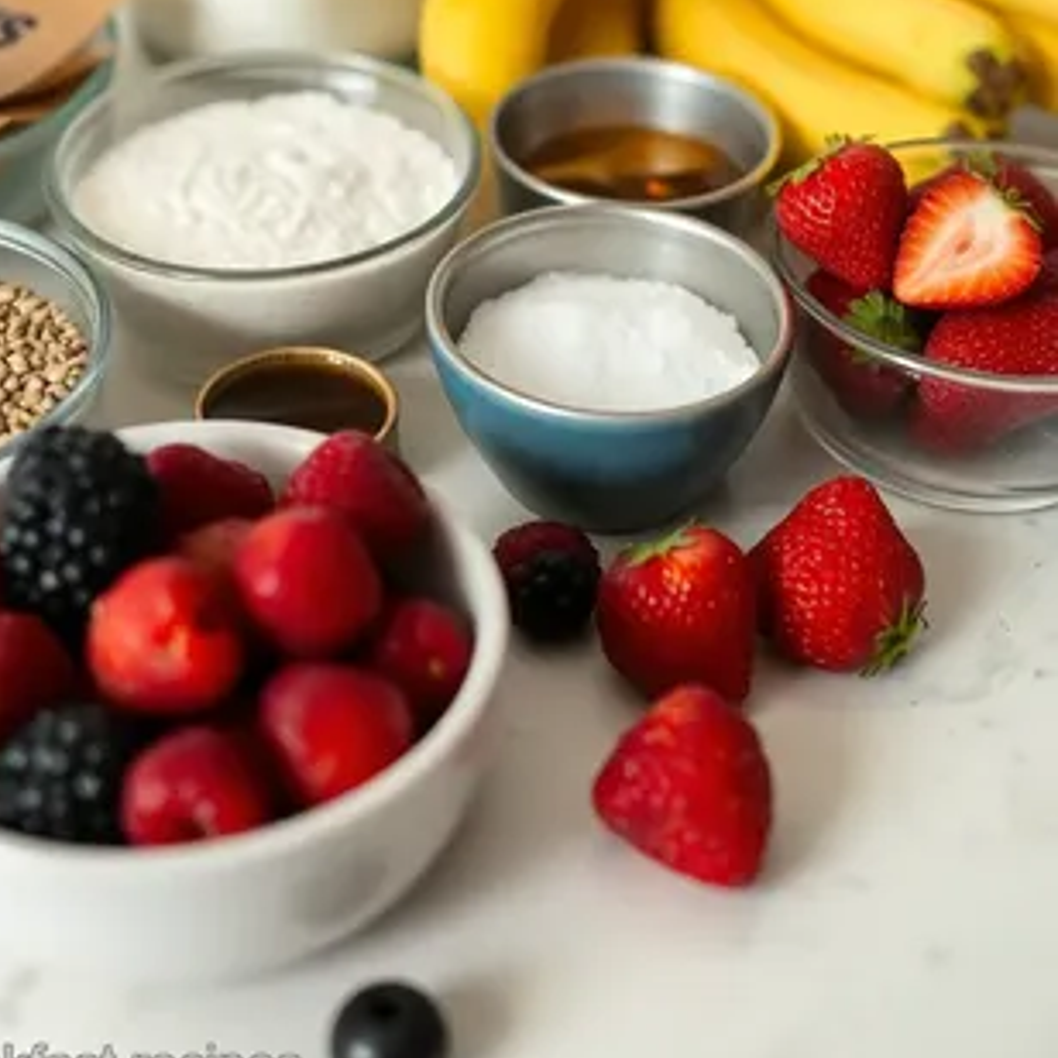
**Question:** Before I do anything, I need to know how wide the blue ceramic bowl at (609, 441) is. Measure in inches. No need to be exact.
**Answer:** 3 inches wide.

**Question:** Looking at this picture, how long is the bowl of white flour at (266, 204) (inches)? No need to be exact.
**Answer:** Roughly 4 inches.

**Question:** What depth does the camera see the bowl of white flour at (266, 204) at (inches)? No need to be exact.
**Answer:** It's roughly 32 inches from the lens.

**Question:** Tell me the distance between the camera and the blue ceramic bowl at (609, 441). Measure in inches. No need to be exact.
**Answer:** 29 inches or so.

